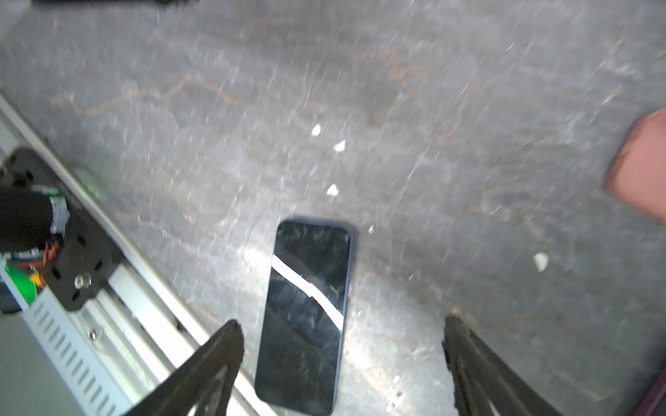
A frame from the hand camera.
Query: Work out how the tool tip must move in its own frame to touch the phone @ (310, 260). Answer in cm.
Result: 2.5 centimetres to the left; 5.3 centimetres down; 10.3 centimetres forward
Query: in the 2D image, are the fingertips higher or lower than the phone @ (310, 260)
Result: lower
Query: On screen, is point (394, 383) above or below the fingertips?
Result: below
